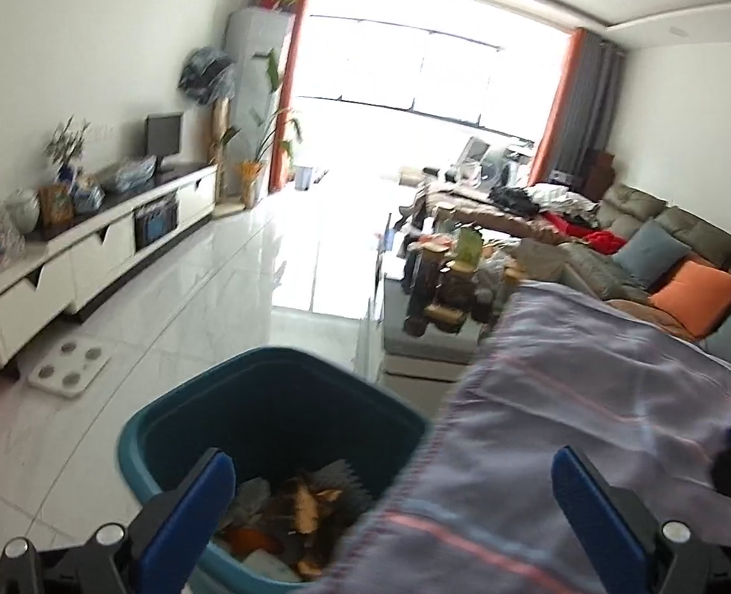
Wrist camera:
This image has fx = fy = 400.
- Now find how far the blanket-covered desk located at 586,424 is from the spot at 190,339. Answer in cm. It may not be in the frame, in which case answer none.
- 148 centimeters
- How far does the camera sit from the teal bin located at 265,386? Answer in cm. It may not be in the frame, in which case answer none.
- 34 centimeters
